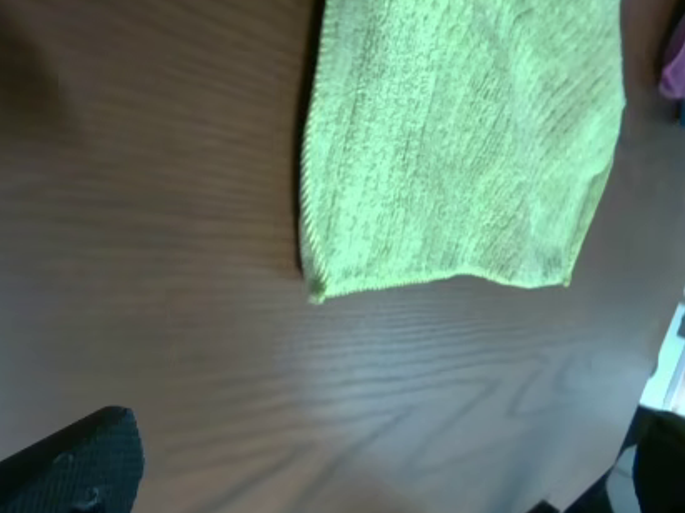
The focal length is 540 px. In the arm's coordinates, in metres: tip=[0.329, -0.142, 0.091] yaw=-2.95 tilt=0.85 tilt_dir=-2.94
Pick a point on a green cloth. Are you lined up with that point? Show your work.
Green cloth: pixel (462, 134)
Where the gripper would land, going straight down: (113, 258)
Offset right in the picture ≈ 0.168 m
Offset up in the picture ≈ 0.006 m
Picture right, in the arm's axes = (cos(yaw), sin(yaw)) = (cos(-2.95), sin(-2.95)) = (-0.982, -0.190)
Picture up, in the arm's axes = (-sin(yaw), cos(yaw)) = (0.190, -0.982)
Move = offset right × picture right + offset up × picture up = 0.168 × (-0.982, -0.190) + 0.006 × (0.190, -0.982) = (-0.164, -0.038) m
Goal = tip + move = (0.329, -0.142) + (-0.164, -0.038) = (0.165, -0.180) m
Length of the move = √((-0.164)² + (-0.038)²) = 0.168 m
Lined up (within 0.02 m)? 0.168 ≥ 0.02, so no
